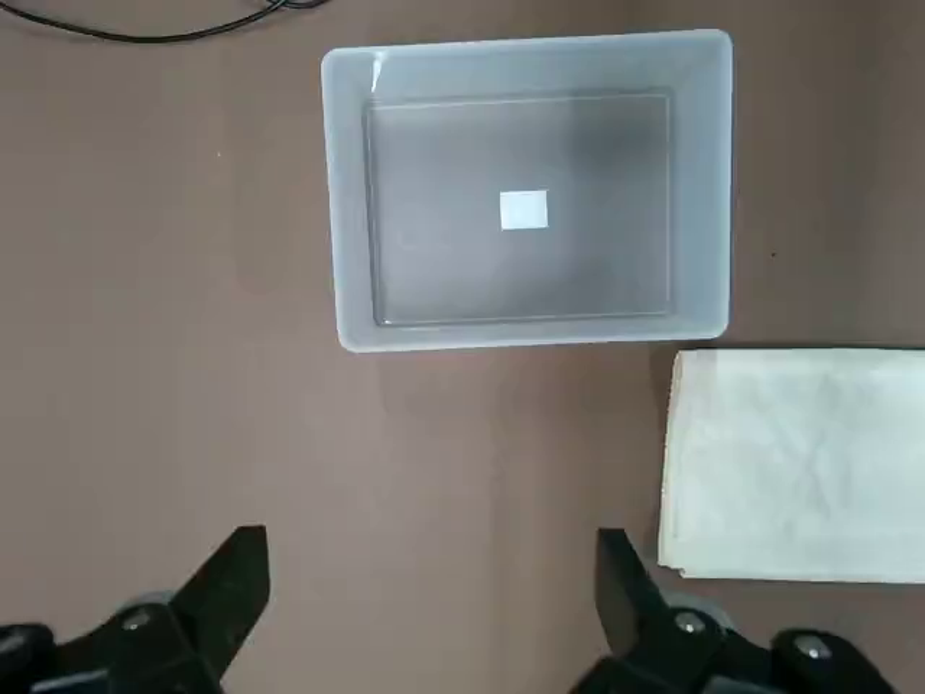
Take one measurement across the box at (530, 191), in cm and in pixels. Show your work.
Actual size ≈ 32.6 cm
Endpoints: (329, 200), (731, 184)
Size in the image = √((731 − 329)² + (200 − 184)²) = 402 px
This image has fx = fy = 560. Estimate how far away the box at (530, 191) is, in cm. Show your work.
Distance = focal length × actual size / size in the image = 560 × 32.6 / 402 = 45.4 cm
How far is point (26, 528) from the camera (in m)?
0.604
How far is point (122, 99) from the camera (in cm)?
55.0
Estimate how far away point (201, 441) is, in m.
0.588
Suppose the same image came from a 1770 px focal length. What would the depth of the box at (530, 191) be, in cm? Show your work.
Distance = focal length × actual size / size in the image = 1770 × 32.6 / 402 = 143.5 cm
